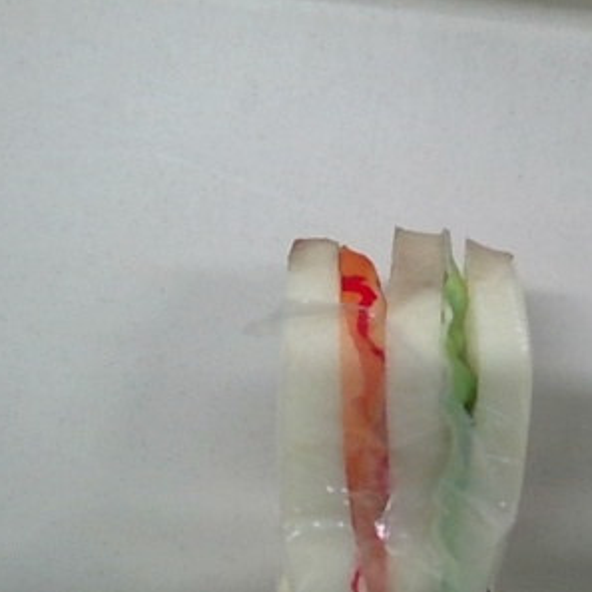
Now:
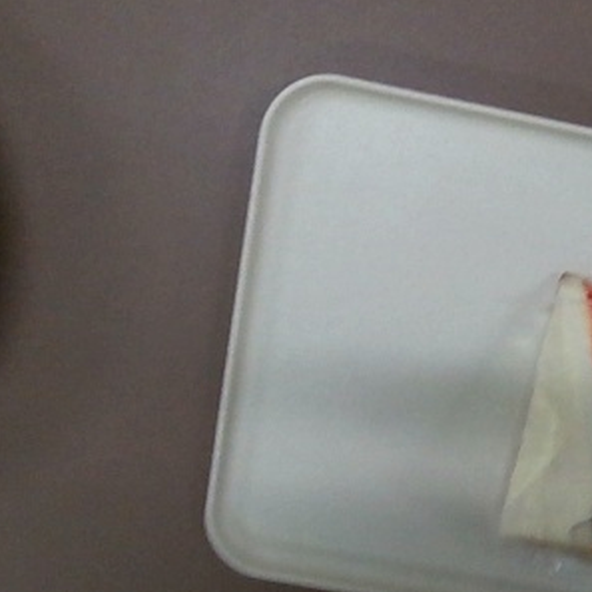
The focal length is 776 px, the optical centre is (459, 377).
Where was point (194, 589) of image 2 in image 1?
out of view
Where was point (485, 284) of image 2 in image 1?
[210, 268]
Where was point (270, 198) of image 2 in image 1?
out of view
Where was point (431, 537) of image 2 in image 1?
out of view
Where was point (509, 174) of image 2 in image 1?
[224, 62]
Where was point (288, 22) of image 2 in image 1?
out of view
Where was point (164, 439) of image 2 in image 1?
out of view
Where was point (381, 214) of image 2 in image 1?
[2, 159]
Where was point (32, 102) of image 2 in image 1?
out of view
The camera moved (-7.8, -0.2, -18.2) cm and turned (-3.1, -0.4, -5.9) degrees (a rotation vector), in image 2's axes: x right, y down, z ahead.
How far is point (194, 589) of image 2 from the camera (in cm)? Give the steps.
Same point in image 1: out of view, so can't triangulate
Estimated depth ≈ 43.1 cm
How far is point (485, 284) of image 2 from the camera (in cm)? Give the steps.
Same point in image 1: (210, 268)
Lens distortion: small
With the camera's turn undone = (210, 268) rotated by (3.1, 0.4, 5.9) degrees = (228, 200)
Shift in x = 228 - 485 = -257 px
Pixels from centre = 228 - 459 = -231 px
Depth = (focal length * move right - pixels from centre * move ahead) / shift = (776 * (-7.8) - (-231) * (-18.2)) / (-257) = (-6052.8 - 4204.2) / (-257) = -10257 / (-257) = 39.9 cm
